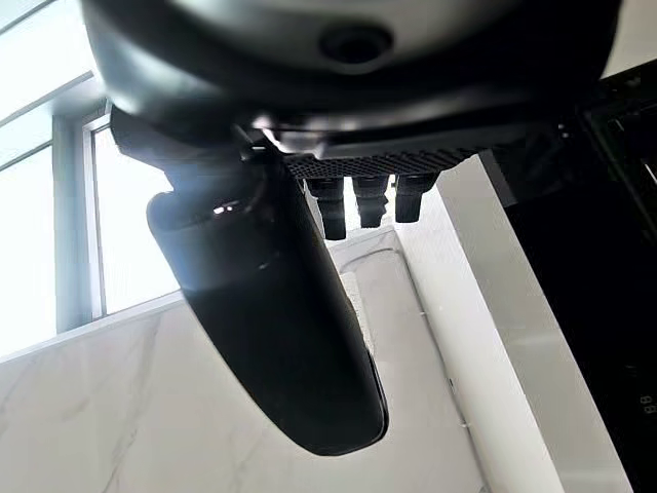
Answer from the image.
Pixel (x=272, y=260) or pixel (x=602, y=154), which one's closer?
Pixel (x=272, y=260) sits closer.
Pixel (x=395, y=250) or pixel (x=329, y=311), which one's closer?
Pixel (x=329, y=311) sits closer.
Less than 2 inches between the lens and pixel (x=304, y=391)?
No.
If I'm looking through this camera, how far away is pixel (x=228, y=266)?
Depth: 2.4 inches.
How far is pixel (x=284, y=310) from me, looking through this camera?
2.6 inches or so.
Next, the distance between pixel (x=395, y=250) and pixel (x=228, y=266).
About 28.7 inches, straight-line.
